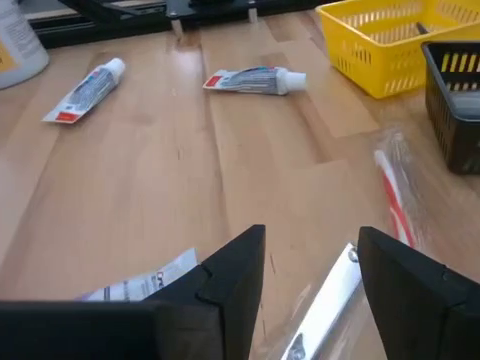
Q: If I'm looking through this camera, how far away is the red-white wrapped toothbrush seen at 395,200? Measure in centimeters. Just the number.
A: 21.3
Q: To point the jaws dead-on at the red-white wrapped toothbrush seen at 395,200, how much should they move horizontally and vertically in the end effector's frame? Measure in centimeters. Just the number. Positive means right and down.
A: [6.0, 3.0]
